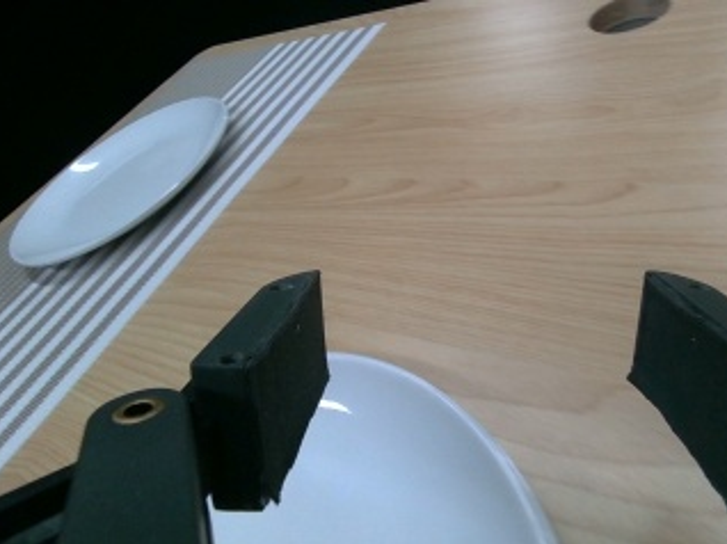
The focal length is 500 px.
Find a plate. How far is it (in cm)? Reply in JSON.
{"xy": [136, 168], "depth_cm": 45.0}
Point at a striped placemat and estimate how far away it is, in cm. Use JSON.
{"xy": [42, 316], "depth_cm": 33.9}
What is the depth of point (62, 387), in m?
0.278
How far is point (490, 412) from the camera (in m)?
0.176
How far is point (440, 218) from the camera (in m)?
0.253
